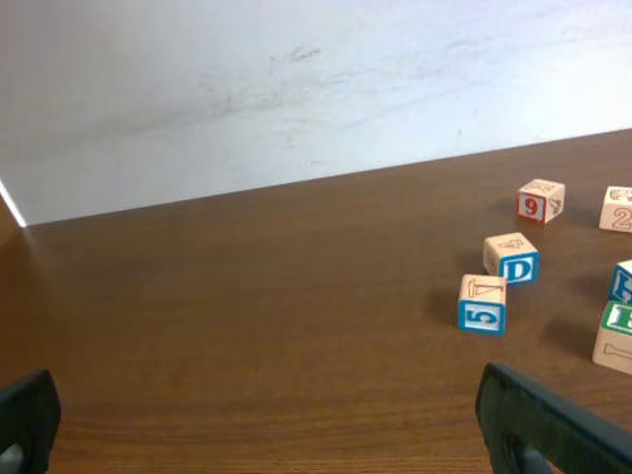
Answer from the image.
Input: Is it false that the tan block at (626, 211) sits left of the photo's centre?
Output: Yes.
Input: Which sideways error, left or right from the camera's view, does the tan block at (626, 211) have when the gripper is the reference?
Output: Right.
